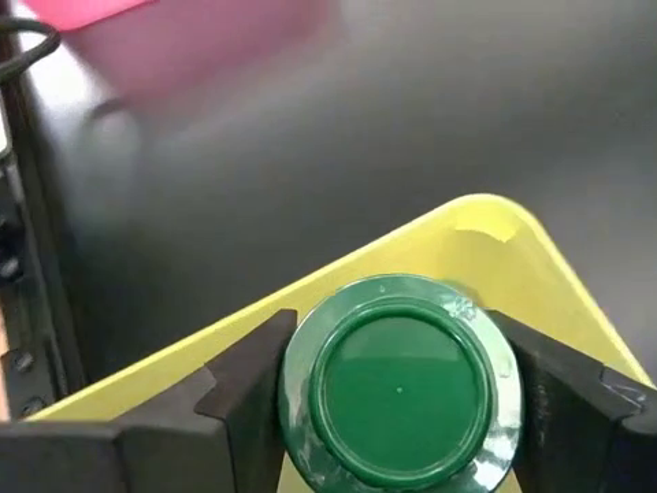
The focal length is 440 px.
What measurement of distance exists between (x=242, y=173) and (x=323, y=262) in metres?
0.064

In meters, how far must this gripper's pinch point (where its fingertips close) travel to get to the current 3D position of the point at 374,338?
0.028

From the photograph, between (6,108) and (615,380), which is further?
(6,108)

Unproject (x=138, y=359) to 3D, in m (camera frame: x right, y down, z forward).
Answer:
(-0.085, 0.051, 0.202)

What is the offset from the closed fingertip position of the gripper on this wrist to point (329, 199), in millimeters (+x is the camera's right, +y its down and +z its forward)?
(-15, -43, 108)

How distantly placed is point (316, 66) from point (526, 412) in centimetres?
21.2

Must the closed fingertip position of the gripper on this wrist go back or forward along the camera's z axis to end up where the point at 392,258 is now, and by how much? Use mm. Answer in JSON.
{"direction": "forward", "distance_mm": 45}

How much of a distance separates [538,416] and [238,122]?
0.672 feet

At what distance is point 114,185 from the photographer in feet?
0.768

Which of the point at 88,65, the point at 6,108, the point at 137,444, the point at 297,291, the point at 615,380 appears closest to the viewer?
the point at 137,444

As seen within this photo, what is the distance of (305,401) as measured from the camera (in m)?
0.079

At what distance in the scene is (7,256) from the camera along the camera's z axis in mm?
201

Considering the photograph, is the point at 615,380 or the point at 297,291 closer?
the point at 615,380

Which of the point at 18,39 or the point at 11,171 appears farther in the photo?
the point at 18,39

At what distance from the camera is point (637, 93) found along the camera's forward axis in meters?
0.216

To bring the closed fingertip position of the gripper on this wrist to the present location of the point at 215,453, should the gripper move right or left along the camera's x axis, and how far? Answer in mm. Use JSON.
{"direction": "left", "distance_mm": 30}

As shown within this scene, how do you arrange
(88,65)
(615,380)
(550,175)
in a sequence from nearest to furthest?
(615,380)
(550,175)
(88,65)

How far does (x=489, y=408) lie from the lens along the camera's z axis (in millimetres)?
75

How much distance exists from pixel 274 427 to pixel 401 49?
216 mm

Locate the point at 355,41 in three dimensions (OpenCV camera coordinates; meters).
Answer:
(0.015, -0.113, 0.245)

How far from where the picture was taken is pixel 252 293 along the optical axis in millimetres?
206

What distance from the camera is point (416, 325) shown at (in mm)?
81

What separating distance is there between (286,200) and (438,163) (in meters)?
0.077

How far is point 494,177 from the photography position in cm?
21.0

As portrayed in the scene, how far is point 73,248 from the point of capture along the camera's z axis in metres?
0.225

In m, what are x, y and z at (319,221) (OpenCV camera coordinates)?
(-0.004, -0.012, 0.213)

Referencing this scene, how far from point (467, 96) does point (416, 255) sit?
11.2cm
